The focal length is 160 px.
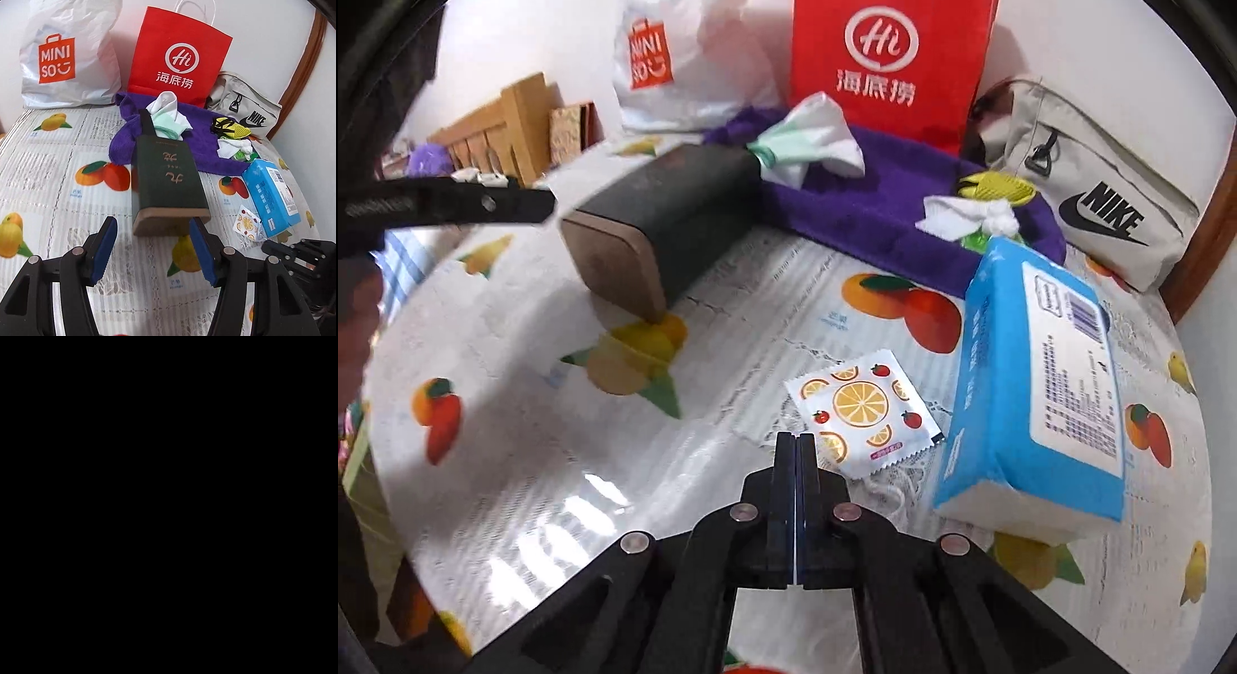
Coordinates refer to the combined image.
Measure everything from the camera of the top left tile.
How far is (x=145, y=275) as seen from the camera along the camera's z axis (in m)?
0.15

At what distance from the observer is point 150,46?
0.29 metres

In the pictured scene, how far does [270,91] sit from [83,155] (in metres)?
0.79

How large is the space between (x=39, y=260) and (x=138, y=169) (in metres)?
0.14

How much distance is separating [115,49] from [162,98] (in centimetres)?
24.3

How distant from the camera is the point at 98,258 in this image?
0.07 metres

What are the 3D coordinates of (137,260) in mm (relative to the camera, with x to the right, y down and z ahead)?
(-33, 105, 158)

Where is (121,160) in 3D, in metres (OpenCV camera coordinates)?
(-0.070, -0.012, 0.234)

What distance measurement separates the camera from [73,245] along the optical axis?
13.9cm

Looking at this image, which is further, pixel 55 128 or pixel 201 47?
pixel 201 47

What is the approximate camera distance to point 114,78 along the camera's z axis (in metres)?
0.32

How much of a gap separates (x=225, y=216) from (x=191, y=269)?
11.2cm

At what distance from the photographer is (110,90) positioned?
0.32 metres

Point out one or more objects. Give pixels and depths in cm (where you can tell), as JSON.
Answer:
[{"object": "purple terry towel", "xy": [197, 150]}, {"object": "desk", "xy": [34, 186], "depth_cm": 16.3}]

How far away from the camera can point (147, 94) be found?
1.267 feet

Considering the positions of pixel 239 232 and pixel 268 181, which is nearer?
pixel 239 232

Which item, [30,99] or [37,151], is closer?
[37,151]

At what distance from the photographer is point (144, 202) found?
14.7cm
